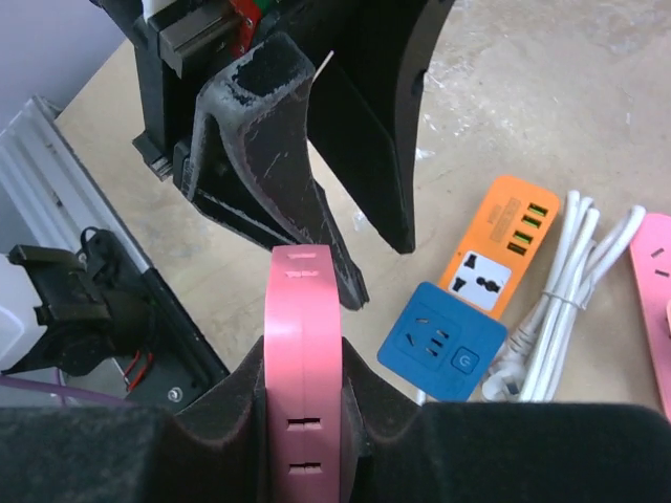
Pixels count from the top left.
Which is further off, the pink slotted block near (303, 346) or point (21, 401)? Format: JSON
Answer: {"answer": "point (21, 401)"}
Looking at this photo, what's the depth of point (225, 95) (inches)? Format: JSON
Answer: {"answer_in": 3.3}
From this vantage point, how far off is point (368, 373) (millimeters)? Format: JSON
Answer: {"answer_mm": 99}
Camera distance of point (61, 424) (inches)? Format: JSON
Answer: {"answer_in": 1.3}
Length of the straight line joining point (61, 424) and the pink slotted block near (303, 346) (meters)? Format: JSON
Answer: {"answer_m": 0.065}
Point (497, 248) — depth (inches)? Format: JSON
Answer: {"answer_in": 13.1}
